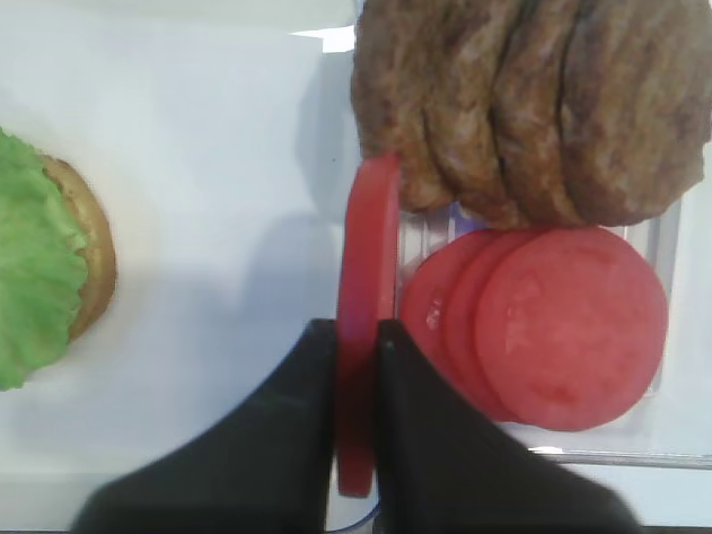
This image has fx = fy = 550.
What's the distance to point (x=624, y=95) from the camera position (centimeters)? 17.5 centimeters from the camera.
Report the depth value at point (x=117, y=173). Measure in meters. The depth is 0.241 meters.
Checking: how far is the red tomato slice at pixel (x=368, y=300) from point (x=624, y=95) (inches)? About 4.9 inches.
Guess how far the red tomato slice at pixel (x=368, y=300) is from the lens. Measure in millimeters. It's 107 millimeters away.
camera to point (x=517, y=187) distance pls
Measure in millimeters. I'd say 185 millimeters.
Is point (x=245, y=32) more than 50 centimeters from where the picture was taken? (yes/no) no
